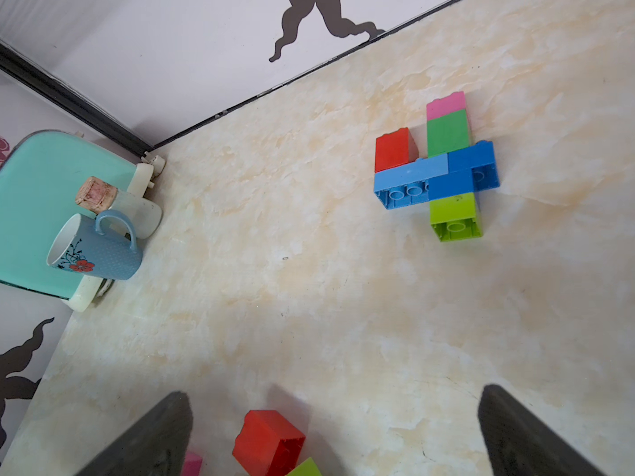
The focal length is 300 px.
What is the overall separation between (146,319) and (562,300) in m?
0.492

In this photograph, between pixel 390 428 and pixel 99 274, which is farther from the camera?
pixel 99 274

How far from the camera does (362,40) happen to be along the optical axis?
17.74 inches

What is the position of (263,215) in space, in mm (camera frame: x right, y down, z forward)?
(-69, -27, 393)

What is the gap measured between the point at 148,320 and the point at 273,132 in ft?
1.039

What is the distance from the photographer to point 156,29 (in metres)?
0.516

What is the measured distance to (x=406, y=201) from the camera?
10.64 inches

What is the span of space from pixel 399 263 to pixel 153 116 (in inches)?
26.77

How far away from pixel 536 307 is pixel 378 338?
0.112 meters

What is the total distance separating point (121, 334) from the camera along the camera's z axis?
1.573ft

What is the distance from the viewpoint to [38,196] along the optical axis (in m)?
0.507

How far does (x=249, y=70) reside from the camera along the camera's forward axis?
544 mm

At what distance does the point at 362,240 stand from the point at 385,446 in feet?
0.511

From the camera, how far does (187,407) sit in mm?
100

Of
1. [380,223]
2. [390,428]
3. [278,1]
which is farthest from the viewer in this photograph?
[278,1]

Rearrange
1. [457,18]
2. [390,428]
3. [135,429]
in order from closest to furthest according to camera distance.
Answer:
[135,429]
[390,428]
[457,18]

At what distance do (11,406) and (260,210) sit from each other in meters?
0.621

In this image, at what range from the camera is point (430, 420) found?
0.646 ft

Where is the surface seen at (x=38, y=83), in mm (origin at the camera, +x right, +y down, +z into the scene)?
(-558, -289, 632)

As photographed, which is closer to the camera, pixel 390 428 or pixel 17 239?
pixel 390 428

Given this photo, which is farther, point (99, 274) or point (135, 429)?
point (99, 274)

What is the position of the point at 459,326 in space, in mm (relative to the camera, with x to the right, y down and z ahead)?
(102, 58, 208)

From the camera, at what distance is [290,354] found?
0.283m
